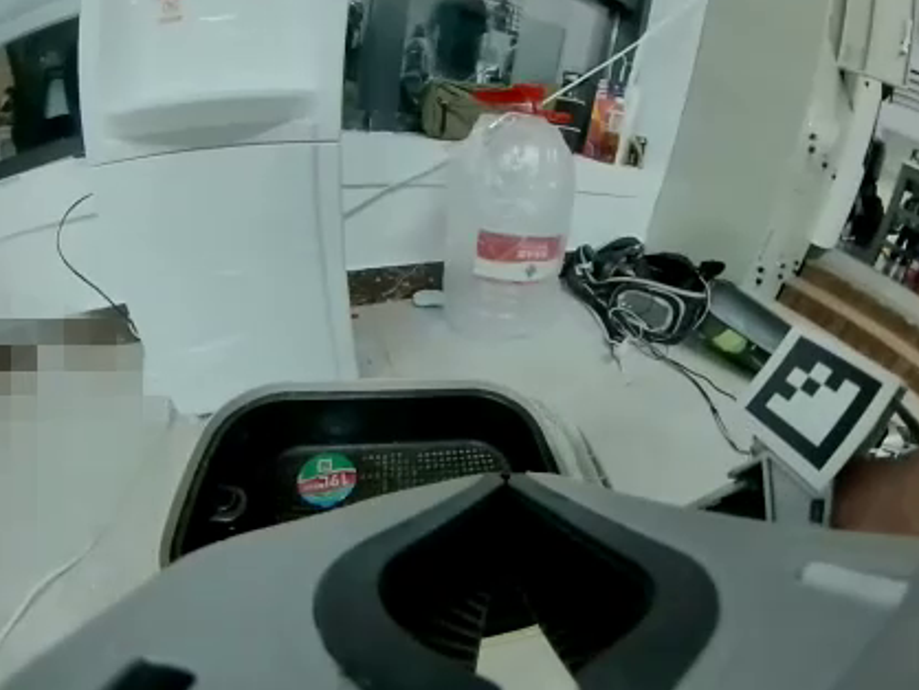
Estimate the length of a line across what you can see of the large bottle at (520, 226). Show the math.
Real size ≈ 23.4 cm
Opposite edges: (449, 223), (568, 229)
Size in the image = √((568 - 449)² + (229 - 223)²) = 119 px
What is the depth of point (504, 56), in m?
1.06
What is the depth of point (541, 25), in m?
1.03
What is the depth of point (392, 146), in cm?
63.6
